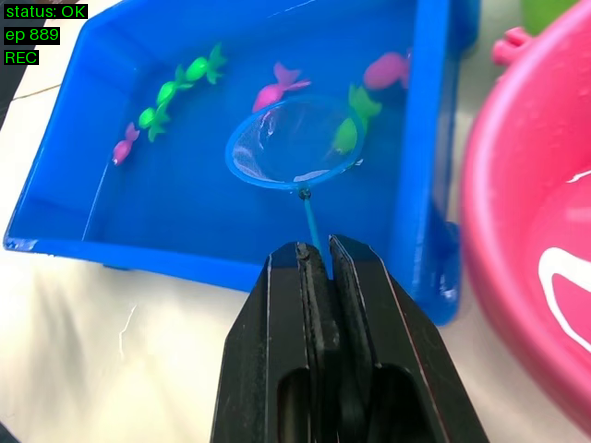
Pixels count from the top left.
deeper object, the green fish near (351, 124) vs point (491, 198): the green fish near (351, 124)
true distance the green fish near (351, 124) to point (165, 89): 19 cm
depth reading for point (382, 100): 18 cm
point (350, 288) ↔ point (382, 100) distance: 14 cm
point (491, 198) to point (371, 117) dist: 11 cm
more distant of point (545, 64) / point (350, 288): point (545, 64)
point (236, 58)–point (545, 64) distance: 22 cm
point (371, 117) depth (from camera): 18 cm
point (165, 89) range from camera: 29 cm
